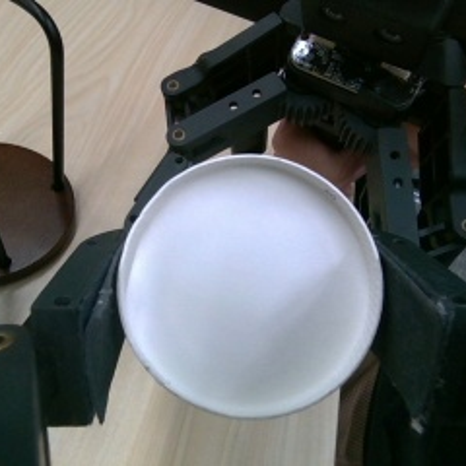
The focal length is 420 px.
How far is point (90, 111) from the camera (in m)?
0.342
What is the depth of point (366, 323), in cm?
8.2
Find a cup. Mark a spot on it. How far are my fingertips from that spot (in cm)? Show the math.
Where the fingertips would meet: pixel (240, 257), depth ≈ 11.2 cm
Cup: pixel (249, 280), depth ≈ 8.4 cm
Forward = object depth - fingertip depth = 8.4 - 11.2 = -2.8 cm
Right of the fingertips ≈ -0.1 cm
Down from the fingertips ≈ 0.3 cm
Total distance = sqrt(forward^2 + right^2 + down^2) = sqrt((-2.8)^2 + (-0.1)^2 + 0.3^2) = 2.8 cm
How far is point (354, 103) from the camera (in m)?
0.151
